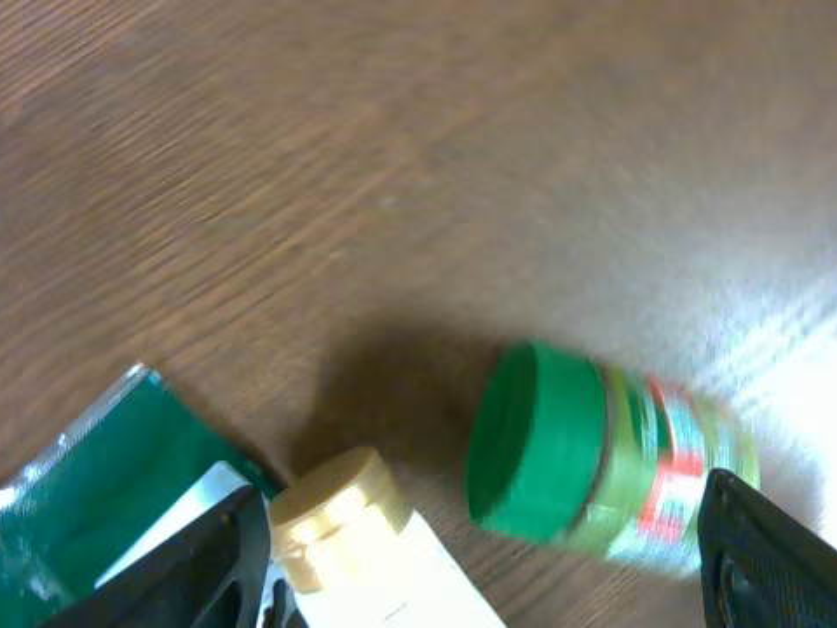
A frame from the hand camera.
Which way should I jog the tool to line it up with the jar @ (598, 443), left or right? Right.
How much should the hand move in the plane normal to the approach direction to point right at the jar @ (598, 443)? Right by 4 cm, down by 4 cm.
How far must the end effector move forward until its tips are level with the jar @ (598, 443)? About 7 cm.
